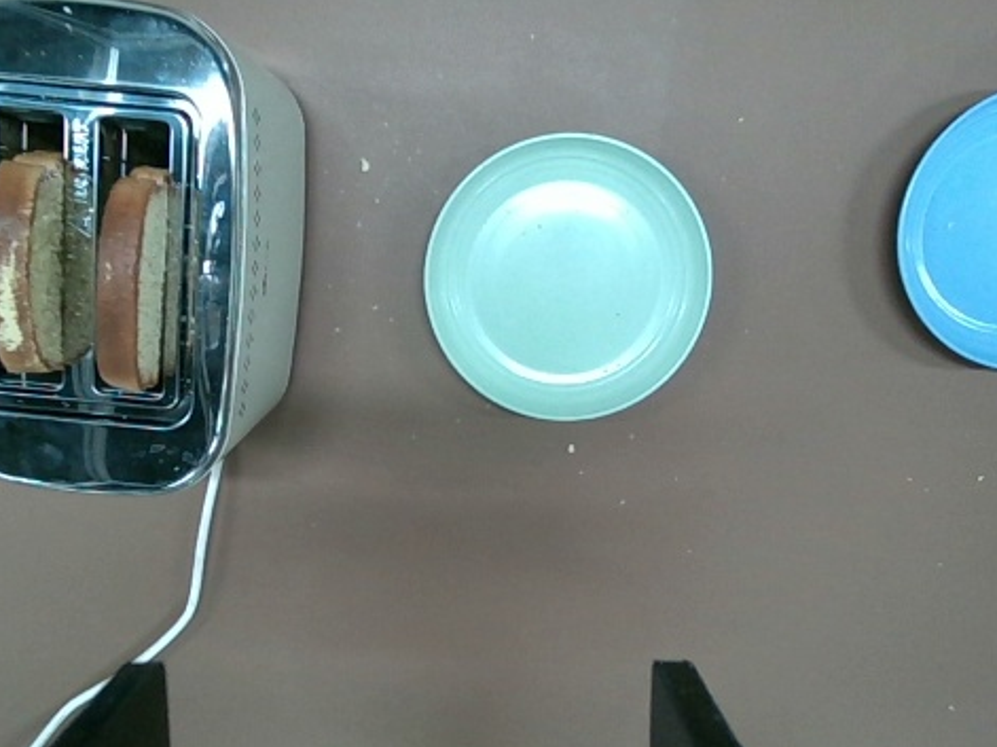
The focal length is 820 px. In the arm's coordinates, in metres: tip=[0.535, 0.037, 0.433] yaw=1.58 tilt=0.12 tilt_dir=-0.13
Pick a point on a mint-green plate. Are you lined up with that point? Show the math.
Mint-green plate: pixel (568, 276)
Going straight down, the gripper lands at: (459, 333)
Error right in the image ≈ 0.077 m
Error up in the image ≈ 0.037 m
Image right, in the arm's axes = (cos(yaw), sin(yaw)) = (cos(1.58), sin(1.58)) = (-0.009, 1.000)
Image up, in the arm's axes = (-sin(yaw), cos(yaw)) = (-1.000, -0.009)
Move = error right × image right + error up × image up = 0.077 × (-0.009, 1.000) + 0.037 × (-1.000, -0.009) = (-0.038, 0.077) m
Goal = tip + move = (0.535, 0.037) + (-0.038, 0.077) = (0.497, 0.114) m
Distance to move = √((-0.038)² + 0.077²) = 0.086 m
Lined up (within 0.02 m)? 0.086 ≥ 0.02, so no
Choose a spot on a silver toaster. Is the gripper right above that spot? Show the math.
Silver toaster: pixel (257, 233)
Going straight down, the gripper lands at: (459, 333)
Error right in the image ≈ -0.104 m
Error up in the image ≈ 0.077 m
Image right, in the arm's axes = (cos(yaw), sin(yaw)) = (cos(1.58), sin(1.58)) = (-0.009, 1.000)
Image up, in the arm's axes = (-sin(yaw), cos(yaw)) = (-1.000, -0.009)
Move = error right × image right + error up × image up = -0.104 × (-0.009, 1.000) + 0.077 × (-1.000, -0.009) = (-0.076, -0.105) m
Goal = tip + move = (0.535, 0.037) + (-0.076, -0.105) = (0.459, -0.068) m
Distance to move = √((-0.076)² + (-0.105)²) = 0.130 m
Lined up (within 0.02 m)? 0.130 ≥ 0.02, so no
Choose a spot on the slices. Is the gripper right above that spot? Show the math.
Slices: pixel (32, 263)
Going straight down, the gripper lands at: (459, 333)
Error right in the image ≈ -0.187 m
Error up in the image ≈ 0.070 m
Image right, in the arm's axes = (cos(yaw), sin(yaw)) = (cos(1.58), sin(1.58)) = (-0.009, 1.000)
Image up, in the arm's axes = (-sin(yaw), cos(yaw)) = (-1.000, -0.009)
Move = error right × image right + error up × image up = -0.187 × (-0.009, 1.000) + 0.070 × (-1.000, -0.009) = (-0.068, -0.188) m
Goal = tip + move = (0.535, 0.037) + (-0.068, -0.188) = (0.467, -0.151) m
Distance to move = √((-0.068)² + (-0.188)²) = 0.200 m
Lined up (within 0.02 m)? 0.200 ≥ 0.02, so no
